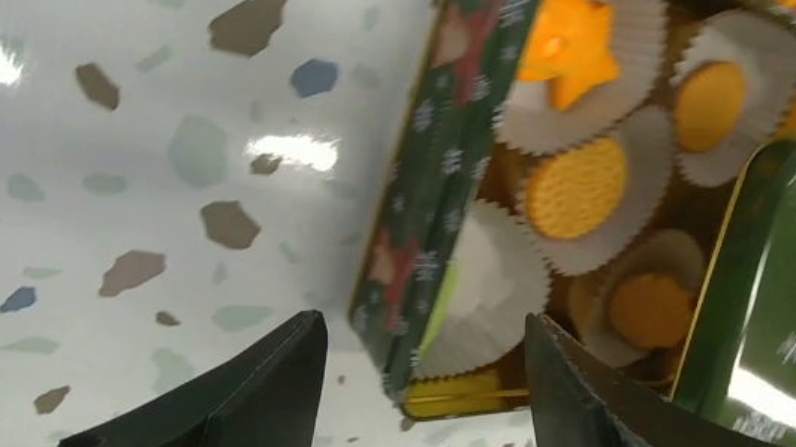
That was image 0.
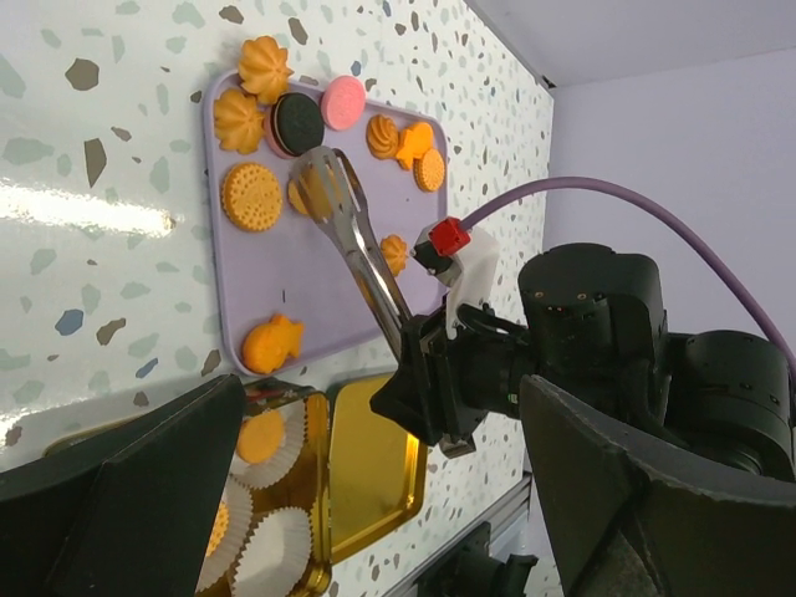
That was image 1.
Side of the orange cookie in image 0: right.
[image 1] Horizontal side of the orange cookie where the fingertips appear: right
